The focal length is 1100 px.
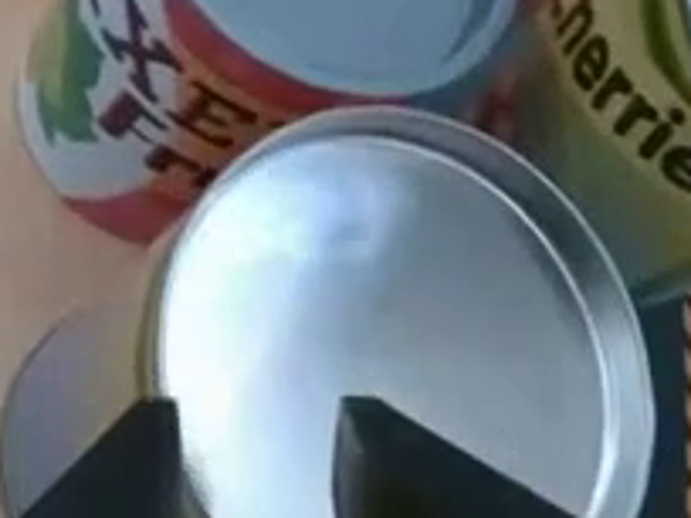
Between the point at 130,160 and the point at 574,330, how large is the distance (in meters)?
0.084

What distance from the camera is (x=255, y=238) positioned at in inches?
5.45

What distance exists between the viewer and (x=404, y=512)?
86 millimetres

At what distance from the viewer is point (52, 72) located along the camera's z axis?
0.201 meters

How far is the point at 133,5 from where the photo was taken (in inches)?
6.49

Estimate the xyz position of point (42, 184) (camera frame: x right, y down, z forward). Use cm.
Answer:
(-6.3, -1.6, 22.1)

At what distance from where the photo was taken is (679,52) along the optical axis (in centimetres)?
17.9

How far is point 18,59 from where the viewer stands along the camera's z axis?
22.7 cm

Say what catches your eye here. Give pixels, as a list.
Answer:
- silver-topped can (401, 350)

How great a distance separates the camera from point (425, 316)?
149 mm

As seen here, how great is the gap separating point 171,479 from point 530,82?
0.140 m

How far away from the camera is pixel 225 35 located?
15.4 centimetres

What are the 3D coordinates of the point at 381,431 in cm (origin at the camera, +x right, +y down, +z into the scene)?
(0.3, 1.5, 9.7)

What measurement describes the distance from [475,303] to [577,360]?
0.017 m
